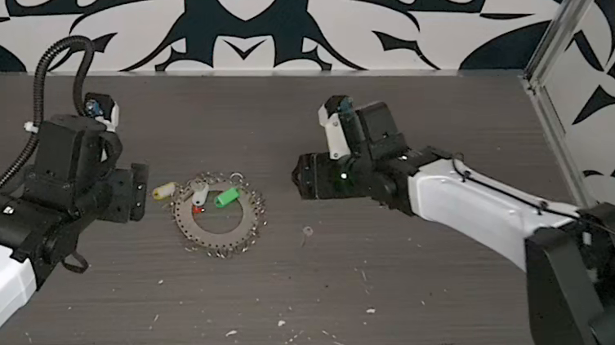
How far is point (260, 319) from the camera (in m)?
0.92
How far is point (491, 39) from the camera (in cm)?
122.0
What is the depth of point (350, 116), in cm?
78.0
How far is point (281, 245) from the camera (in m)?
0.98
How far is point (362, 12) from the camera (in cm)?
117.0
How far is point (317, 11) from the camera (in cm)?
116.5
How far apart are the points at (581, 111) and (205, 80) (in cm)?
70.8
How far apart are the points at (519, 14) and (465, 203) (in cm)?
70.4
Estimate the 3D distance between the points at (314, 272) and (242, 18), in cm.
49.6
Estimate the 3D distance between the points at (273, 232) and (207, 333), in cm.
19.6
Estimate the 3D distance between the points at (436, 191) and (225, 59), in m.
0.66
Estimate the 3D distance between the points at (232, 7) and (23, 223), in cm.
71.6
